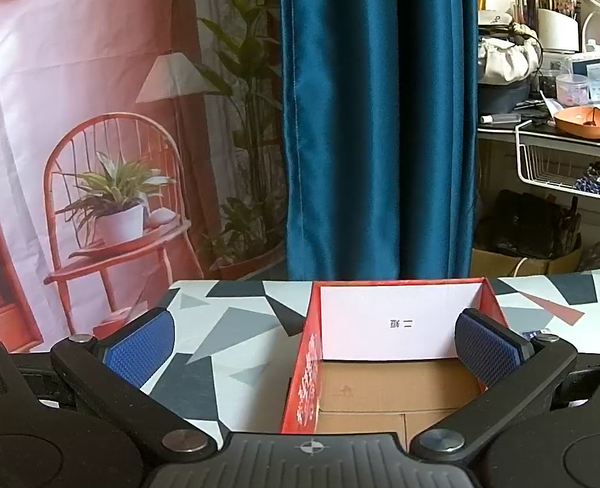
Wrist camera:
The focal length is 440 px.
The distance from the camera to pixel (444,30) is 0.626 metres.
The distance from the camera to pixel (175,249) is 1.162 metres.
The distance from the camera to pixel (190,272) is 1.211 metres.
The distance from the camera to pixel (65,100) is 0.829 metres.
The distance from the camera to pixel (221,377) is 0.557 metres.
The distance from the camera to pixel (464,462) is 0.057 metres.
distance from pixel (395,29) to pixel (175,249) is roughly 0.809 metres
